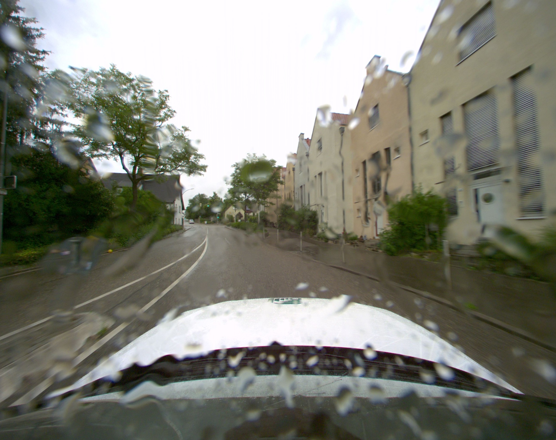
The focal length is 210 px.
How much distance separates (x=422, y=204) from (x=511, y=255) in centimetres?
316

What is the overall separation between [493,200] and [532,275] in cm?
314

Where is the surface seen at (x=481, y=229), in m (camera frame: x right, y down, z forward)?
(6.65, 0.37, 6.93)

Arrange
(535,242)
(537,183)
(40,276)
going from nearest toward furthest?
1. (535,242)
2. (537,183)
3. (40,276)

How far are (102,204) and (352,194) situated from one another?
16557 millimetres

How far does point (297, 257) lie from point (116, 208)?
14.7 metres

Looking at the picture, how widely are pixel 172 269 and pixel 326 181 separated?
12254 mm

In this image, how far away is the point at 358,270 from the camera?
5599mm

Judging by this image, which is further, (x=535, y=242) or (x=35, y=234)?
(x=35, y=234)

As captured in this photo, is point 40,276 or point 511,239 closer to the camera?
point 511,239

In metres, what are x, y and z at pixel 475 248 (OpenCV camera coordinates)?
(4.99, 0.74, 5.37)

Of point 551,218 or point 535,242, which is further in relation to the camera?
point 551,218

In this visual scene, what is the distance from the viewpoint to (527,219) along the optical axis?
5.67 meters

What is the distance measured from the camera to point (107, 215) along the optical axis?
50.3 feet

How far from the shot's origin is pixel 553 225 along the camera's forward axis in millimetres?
4596

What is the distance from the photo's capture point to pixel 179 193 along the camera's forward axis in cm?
3860

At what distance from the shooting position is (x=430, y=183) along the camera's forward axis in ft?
27.9

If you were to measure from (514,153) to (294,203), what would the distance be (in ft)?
63.5

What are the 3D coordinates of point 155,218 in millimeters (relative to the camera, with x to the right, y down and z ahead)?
(-17488, -27, 28809)

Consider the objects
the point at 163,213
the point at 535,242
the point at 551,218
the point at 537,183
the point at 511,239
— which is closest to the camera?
the point at 535,242

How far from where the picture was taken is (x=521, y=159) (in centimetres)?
585

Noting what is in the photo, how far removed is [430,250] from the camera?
733 cm

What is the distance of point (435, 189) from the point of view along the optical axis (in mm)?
8289
